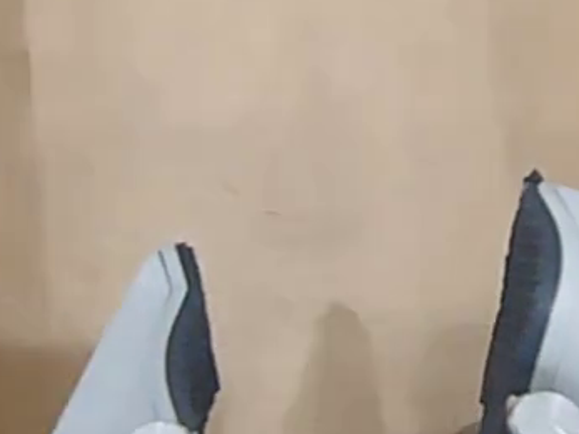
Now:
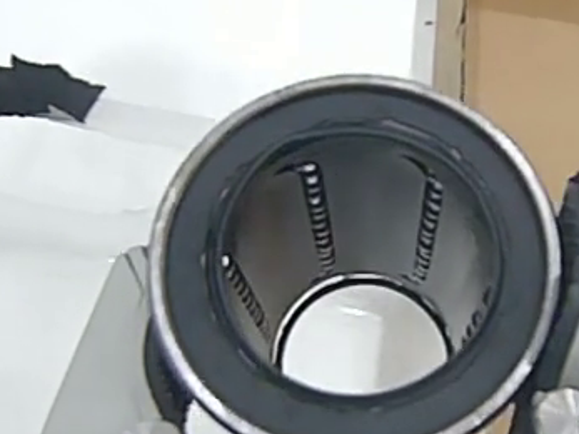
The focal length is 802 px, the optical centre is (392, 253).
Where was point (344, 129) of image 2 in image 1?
moved
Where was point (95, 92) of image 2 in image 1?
out of view
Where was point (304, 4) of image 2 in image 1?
out of view
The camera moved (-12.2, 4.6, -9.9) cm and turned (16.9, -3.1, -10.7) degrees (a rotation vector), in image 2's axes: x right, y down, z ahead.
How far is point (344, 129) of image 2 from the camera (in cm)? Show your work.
Match in image 1: it moved, so can't triangulate
Depth ≈ 11.6 cm
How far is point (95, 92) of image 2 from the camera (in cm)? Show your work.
Match in image 1: out of view, so can't triangulate
Depth ≈ 21.0 cm
